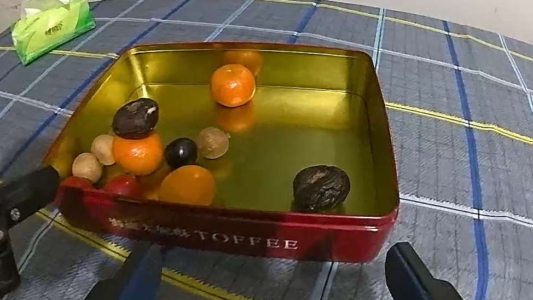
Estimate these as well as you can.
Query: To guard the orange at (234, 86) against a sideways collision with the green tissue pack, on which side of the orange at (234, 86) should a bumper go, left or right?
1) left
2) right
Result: 1)
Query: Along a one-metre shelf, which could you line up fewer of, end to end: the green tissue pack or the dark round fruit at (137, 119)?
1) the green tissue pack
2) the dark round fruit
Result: 1)
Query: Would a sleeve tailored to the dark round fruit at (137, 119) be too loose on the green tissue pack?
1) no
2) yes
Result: 1)
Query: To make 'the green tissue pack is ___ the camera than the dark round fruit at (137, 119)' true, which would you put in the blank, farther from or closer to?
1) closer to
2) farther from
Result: 2)
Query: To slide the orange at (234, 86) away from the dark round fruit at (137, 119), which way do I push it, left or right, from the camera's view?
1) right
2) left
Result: 1)
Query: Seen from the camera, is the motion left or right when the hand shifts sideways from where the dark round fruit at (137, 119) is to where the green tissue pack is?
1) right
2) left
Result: 2)
